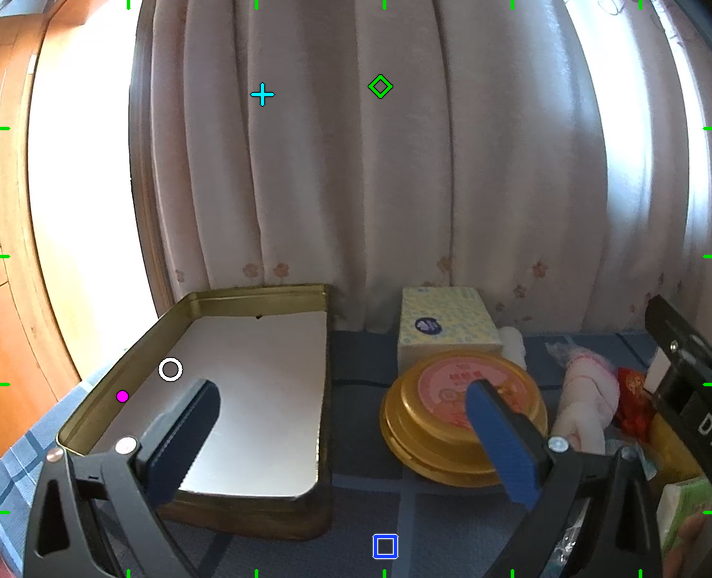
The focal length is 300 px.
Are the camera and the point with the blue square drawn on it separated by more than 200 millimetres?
no
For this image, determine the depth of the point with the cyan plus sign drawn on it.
241 millimetres
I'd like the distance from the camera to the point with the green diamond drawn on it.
244 millimetres
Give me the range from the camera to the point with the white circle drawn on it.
262 millimetres
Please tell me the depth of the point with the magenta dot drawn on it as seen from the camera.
195 millimetres
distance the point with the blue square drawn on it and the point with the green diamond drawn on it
367 millimetres
